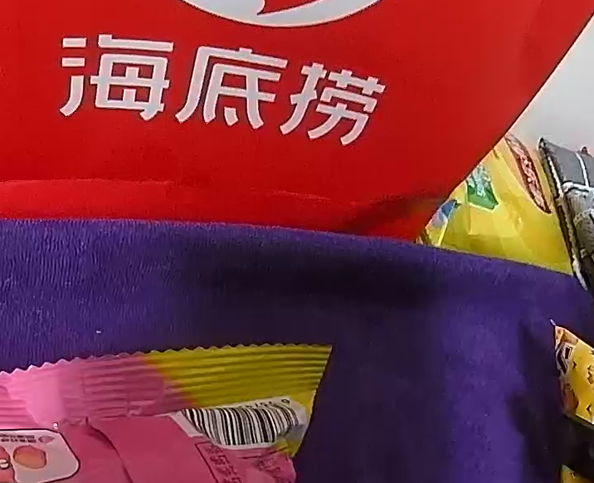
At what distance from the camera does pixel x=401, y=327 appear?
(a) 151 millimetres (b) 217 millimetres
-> (b) 217 millimetres
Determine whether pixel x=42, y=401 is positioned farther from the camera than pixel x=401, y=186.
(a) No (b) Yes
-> (a) No
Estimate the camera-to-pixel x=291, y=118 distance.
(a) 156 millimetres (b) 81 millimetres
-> (a) 156 millimetres
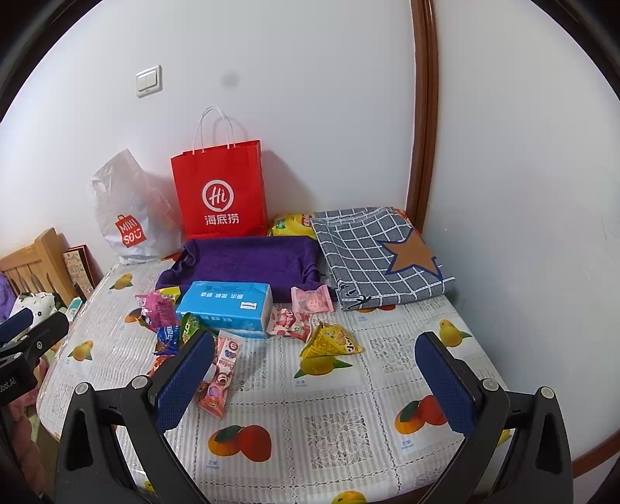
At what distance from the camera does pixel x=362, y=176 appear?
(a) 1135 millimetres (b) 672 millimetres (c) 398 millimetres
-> (b) 672 millimetres
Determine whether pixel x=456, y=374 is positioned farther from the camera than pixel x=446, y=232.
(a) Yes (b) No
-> (b) No
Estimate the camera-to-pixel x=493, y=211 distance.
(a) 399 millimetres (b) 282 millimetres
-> (a) 399 millimetres
